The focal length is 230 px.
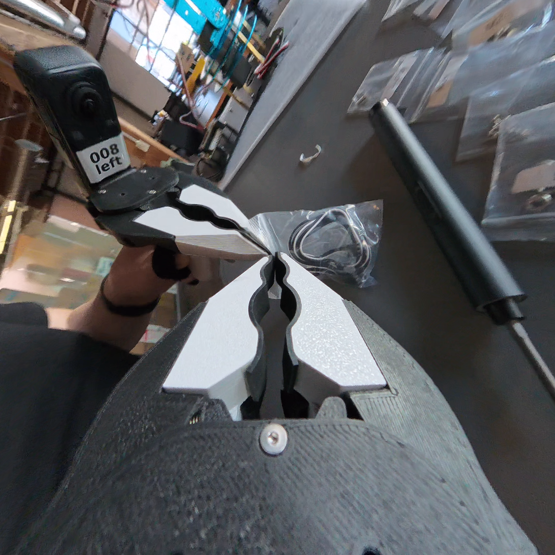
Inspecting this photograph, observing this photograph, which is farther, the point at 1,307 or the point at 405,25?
the point at 1,307

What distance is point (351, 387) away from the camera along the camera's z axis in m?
0.064

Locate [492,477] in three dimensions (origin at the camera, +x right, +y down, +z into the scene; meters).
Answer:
(0.078, 0.072, 0.084)

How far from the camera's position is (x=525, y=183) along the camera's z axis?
3.94 inches

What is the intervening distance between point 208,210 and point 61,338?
0.215m

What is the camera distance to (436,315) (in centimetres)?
11.3

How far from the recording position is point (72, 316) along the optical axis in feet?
0.975

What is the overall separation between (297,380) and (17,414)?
0.784ft

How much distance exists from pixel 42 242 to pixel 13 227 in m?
0.408

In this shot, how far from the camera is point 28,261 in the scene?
2.474 metres

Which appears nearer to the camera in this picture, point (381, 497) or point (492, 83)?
point (381, 497)

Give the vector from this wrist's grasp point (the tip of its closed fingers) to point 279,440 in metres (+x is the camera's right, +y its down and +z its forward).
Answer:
(0.002, 0.050, -0.101)

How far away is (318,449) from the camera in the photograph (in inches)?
1.91

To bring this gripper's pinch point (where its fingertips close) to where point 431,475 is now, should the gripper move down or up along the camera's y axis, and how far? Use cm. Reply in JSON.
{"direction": "down", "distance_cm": 5.1}

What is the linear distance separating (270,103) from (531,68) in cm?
30.0

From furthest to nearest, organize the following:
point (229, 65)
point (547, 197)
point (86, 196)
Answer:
point (229, 65), point (86, 196), point (547, 197)

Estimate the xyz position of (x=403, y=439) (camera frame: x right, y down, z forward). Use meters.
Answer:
(0.029, 0.037, 0.053)

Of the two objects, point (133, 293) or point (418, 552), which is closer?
point (418, 552)

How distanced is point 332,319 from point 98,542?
7.5 centimetres

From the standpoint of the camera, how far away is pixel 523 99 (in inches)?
4.38

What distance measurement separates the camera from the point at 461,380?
99 mm

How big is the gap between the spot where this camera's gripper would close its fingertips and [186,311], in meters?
0.319

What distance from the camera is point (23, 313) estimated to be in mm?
267

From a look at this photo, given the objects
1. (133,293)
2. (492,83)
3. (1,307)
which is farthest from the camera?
(1,307)

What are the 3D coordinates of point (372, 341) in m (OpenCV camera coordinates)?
(0.032, 0.021, 0.078)

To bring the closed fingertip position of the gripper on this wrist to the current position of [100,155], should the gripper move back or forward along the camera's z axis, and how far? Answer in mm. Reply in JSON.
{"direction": "forward", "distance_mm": 31}

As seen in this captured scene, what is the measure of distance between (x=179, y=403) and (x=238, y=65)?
513 millimetres
